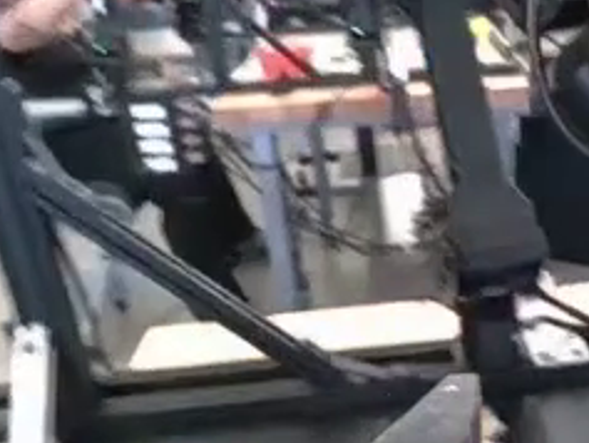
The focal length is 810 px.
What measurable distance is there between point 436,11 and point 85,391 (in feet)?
1.40

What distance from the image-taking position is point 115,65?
7.274ft

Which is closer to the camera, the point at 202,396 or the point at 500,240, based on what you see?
the point at 500,240

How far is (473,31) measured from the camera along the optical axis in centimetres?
65.2

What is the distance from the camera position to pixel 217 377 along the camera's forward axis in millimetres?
753

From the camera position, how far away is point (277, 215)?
2055 mm

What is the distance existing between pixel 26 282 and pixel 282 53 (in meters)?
1.57

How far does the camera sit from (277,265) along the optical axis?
6.974 ft

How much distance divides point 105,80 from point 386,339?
161.2 cm

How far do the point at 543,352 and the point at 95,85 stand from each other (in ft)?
5.80

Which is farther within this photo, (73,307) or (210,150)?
(210,150)

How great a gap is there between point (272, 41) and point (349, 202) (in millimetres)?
1043

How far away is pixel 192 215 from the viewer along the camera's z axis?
7.965 ft

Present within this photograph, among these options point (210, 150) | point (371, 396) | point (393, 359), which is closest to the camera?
point (371, 396)

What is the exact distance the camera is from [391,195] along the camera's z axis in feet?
10.18

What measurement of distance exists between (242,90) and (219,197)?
0.43 metres

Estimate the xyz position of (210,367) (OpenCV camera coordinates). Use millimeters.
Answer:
(-73, 134, 771)

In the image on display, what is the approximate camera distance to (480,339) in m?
0.68

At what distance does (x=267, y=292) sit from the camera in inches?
105.13

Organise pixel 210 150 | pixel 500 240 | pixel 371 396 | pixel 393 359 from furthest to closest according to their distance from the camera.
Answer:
pixel 210 150, pixel 393 359, pixel 371 396, pixel 500 240

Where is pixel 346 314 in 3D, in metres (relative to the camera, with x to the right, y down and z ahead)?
(0.056, 0.096, 0.841)

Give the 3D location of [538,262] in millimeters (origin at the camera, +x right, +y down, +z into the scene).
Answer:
(200, 33, 642)

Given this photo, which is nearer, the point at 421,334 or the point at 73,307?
the point at 73,307
